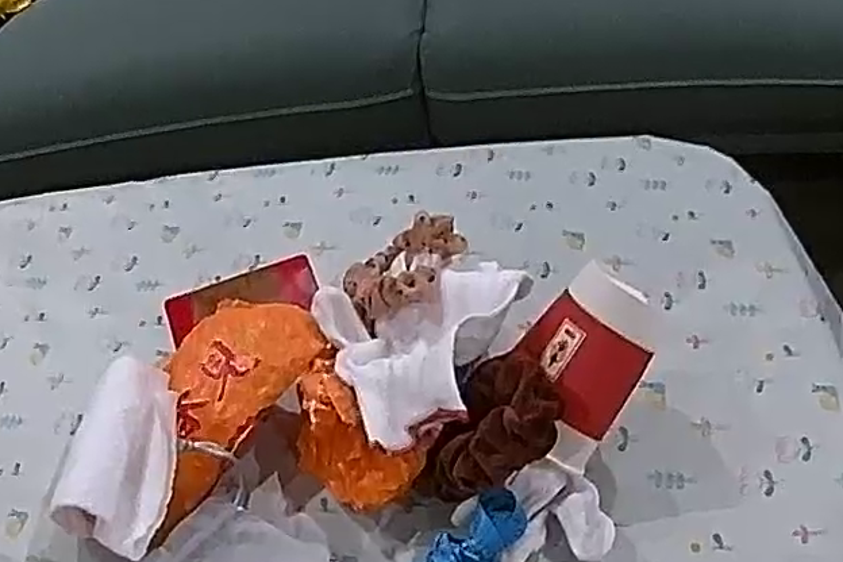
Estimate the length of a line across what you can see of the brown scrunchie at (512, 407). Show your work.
Actual size ≈ 6.7 cm
Edge pixels: (472, 495), (532, 359)
Size in pixels = √((532 - 472)² + (495 - 359)²) = 149 px
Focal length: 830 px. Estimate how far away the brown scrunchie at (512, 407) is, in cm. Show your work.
Depth = focal length × actual size / size in pixels = 830 × 6.7 / 149 = 37.3 cm
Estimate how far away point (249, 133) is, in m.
0.975
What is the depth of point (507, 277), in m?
0.406
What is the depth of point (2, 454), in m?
0.444
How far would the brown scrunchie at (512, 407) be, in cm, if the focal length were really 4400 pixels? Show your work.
Depth = focal length × actual size / size in pixels = 4400 × 6.7 / 149 = 197.9 cm
